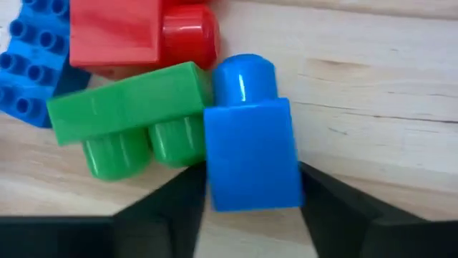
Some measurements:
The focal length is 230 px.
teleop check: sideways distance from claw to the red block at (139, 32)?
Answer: left: 1.8 inches
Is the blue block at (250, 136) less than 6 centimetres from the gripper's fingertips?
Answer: yes
